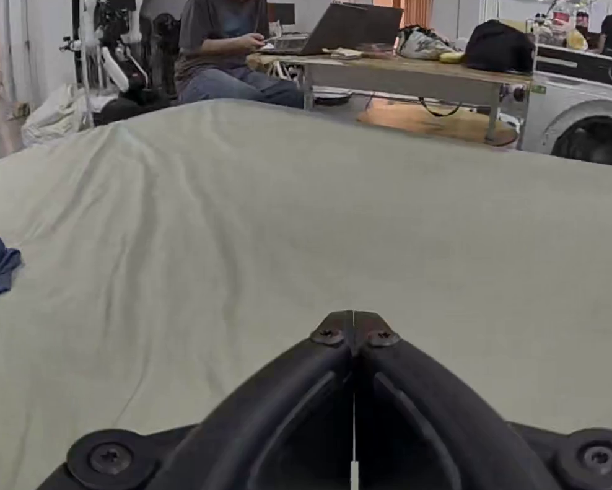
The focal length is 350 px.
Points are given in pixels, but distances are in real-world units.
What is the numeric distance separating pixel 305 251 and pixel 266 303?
0.314 feet

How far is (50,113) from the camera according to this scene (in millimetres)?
2601

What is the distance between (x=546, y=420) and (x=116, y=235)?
503 millimetres

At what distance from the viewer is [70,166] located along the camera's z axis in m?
0.609

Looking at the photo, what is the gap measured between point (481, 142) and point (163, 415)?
4.218 ft

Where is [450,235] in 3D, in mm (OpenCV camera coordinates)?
(186, -7, 434)

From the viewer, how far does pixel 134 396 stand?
251mm

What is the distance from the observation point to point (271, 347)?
0.981 ft

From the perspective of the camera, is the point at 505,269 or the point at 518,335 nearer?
the point at 518,335

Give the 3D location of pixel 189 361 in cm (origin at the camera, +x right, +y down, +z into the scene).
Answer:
(-9.9, 10.1, 28.6)

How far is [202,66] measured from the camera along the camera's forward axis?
4.715ft

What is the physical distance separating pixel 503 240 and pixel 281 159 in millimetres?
425

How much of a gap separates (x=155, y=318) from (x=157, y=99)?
2757mm

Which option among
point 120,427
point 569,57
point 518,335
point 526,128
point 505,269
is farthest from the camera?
point 526,128

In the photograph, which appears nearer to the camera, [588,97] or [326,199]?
[326,199]

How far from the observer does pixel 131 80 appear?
239.7 cm

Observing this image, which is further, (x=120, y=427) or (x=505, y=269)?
(x=505, y=269)

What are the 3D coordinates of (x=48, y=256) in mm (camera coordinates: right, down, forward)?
(-333, 35, 386)

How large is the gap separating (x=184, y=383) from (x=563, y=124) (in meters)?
1.240

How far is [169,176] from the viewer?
585 millimetres

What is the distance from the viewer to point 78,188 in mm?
535

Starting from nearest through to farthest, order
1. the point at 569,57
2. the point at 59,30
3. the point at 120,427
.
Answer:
the point at 120,427
the point at 569,57
the point at 59,30

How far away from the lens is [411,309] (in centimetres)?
33.0
